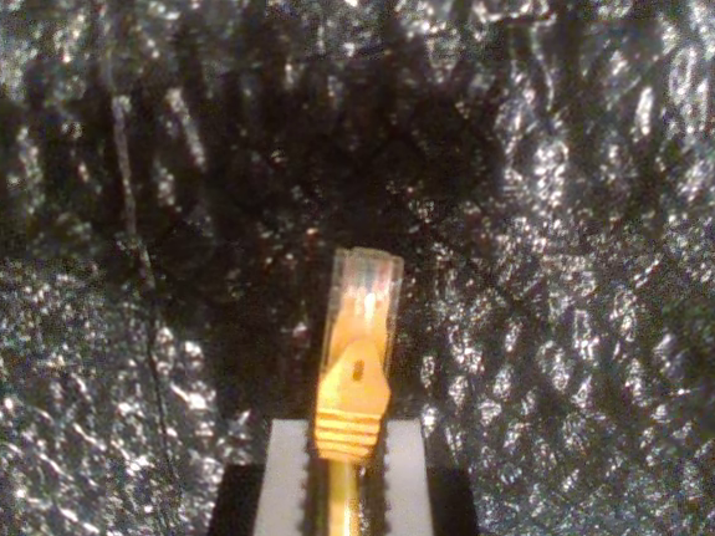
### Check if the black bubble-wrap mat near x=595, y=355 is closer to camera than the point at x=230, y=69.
nope

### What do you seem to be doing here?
Holding a cable by its connector end

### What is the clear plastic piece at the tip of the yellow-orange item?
A network cable plug

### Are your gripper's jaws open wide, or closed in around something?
Closed in around something

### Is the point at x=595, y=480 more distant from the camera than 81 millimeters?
yep

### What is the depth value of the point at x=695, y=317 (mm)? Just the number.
158

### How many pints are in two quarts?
Four pints

